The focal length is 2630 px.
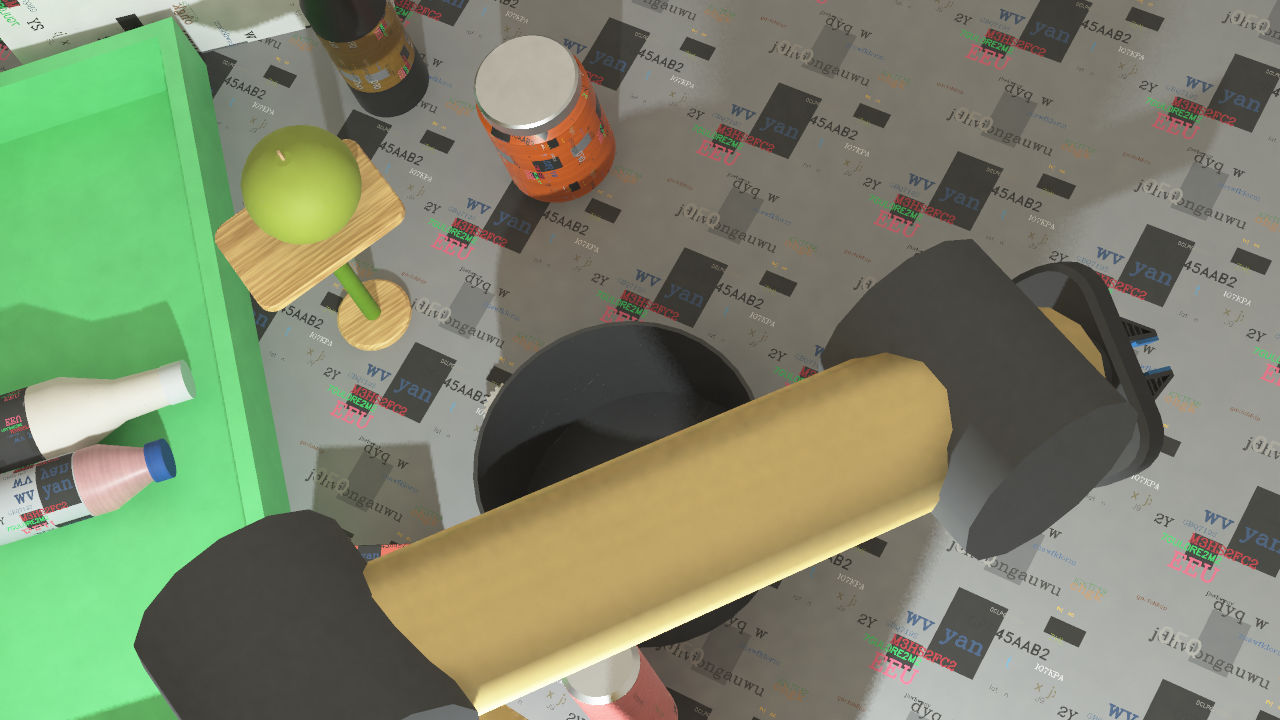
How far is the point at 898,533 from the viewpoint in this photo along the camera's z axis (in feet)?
5.971

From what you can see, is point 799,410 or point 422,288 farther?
point 422,288

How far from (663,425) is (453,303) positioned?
0.196m

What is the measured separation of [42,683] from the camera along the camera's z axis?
1906mm

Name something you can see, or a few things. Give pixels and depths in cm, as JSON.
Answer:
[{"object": "can", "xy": [621, 689], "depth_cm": 167.5}]

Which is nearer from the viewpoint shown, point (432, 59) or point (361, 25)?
point (361, 25)

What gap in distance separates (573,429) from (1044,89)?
1.400ft

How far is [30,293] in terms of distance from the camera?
2.042 metres

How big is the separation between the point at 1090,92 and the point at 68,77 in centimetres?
78.3

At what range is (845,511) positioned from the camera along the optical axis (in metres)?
1.196

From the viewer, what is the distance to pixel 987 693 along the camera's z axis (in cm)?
176.2

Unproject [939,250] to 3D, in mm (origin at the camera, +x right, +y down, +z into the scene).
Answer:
(142, -52, 1252)

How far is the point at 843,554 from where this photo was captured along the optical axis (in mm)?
1822

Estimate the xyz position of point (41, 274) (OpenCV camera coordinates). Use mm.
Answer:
(-465, -66, 2046)

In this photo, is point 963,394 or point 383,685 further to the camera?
point 963,394

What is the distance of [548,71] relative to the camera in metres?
1.889

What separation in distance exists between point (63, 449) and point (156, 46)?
0.328m

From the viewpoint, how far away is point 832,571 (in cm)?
181.9
